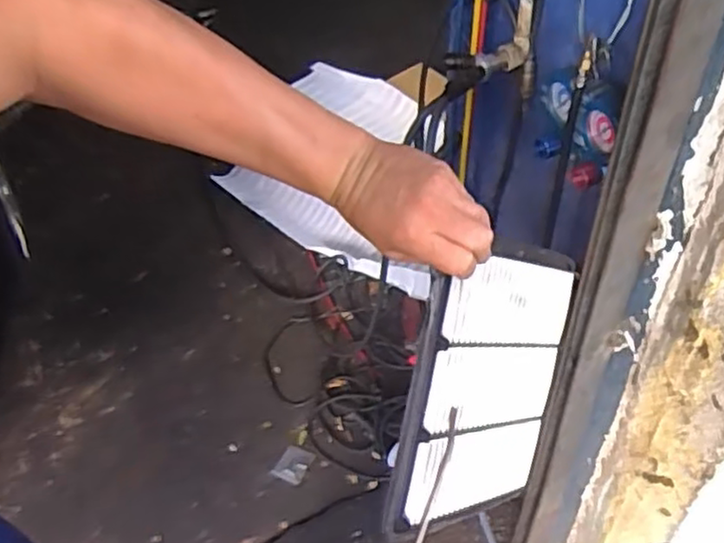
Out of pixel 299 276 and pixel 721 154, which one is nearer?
pixel 721 154

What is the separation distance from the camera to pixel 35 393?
2123mm

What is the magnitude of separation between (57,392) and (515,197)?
1519mm

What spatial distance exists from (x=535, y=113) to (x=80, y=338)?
1.713 metres

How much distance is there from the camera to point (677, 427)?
830mm

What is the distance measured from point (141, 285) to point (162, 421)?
1.955 feet

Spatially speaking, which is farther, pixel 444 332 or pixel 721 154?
pixel 721 154

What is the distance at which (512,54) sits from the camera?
1.106 metres

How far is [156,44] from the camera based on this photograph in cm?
43.6

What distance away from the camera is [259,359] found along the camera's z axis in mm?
2166

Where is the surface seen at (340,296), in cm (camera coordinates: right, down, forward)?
(-6.2, 8.7, 230.1)

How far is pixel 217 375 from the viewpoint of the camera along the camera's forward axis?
215.1 centimetres

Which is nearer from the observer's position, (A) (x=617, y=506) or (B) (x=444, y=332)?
(B) (x=444, y=332)

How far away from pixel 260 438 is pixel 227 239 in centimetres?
86.0

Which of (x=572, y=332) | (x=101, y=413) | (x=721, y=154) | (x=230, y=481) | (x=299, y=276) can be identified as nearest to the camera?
(x=721, y=154)

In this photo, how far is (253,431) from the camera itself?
196.9 centimetres

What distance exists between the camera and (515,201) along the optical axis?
129.8 centimetres

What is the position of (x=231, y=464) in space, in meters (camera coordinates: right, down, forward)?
(-0.346, 0.527, 1.899)

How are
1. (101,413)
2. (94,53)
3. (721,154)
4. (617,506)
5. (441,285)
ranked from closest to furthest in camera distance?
(94,53) < (441,285) < (721,154) < (617,506) < (101,413)

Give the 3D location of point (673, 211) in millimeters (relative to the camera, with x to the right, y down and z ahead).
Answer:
(345, -65, 739)

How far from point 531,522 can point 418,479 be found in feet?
2.695

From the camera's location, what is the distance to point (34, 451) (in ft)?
6.457

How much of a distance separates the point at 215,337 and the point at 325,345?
0.362 meters
